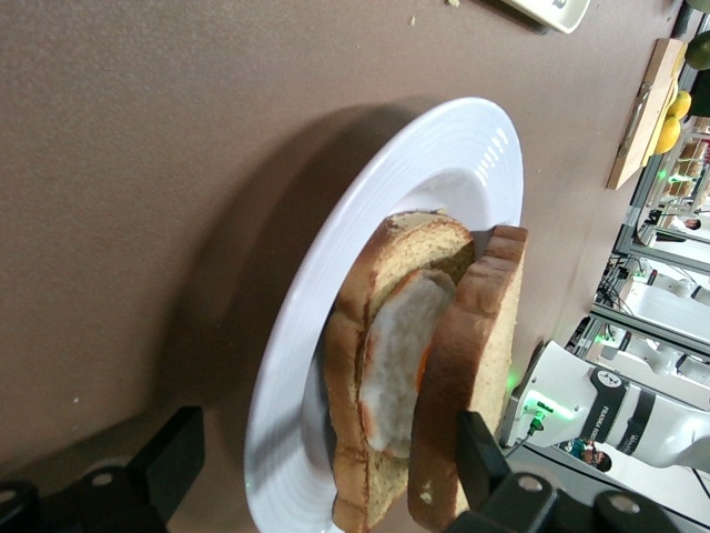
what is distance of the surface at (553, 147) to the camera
40.5 cm.
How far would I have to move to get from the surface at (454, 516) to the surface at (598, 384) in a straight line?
67.5 cm.
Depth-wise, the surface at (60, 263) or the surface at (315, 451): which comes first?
The surface at (60, 263).
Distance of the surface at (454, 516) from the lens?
15.8 cm.
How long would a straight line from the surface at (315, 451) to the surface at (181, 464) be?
7.0 cm.
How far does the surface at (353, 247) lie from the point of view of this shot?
14.1 cm.
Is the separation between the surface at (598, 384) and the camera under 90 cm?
Yes.
